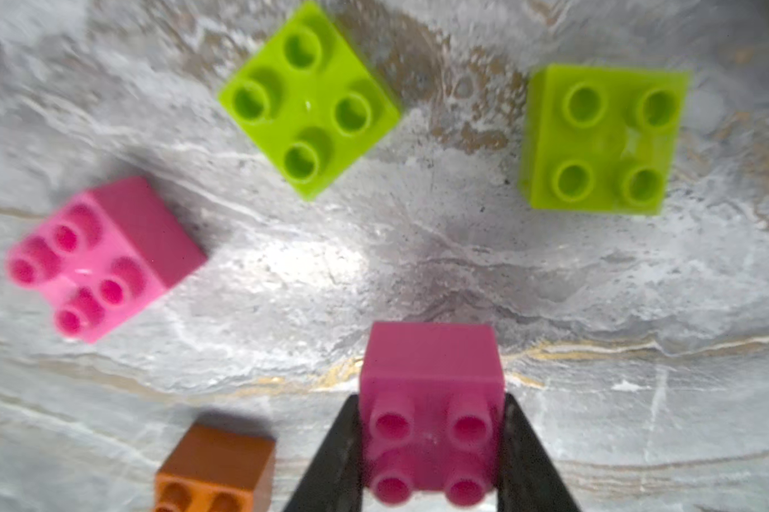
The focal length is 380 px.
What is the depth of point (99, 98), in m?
0.107
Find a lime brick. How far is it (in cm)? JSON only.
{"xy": [306, 100], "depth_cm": 8.7}
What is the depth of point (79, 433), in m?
0.139
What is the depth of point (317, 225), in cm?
11.5
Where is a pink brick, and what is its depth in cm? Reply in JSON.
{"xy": [109, 253], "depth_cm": 9.9}
